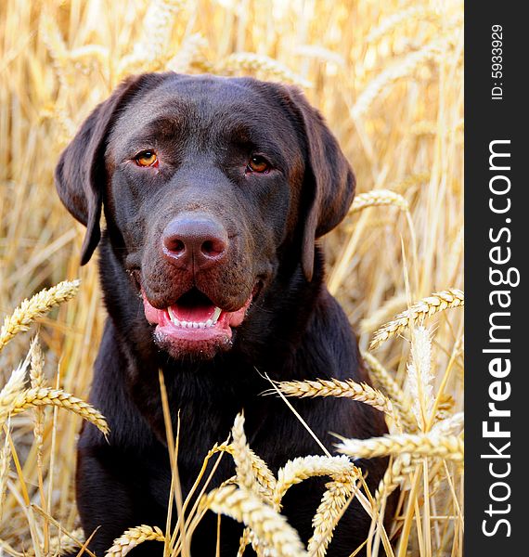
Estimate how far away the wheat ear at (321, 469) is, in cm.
87.6
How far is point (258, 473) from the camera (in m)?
0.920
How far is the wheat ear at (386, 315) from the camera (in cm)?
129.6
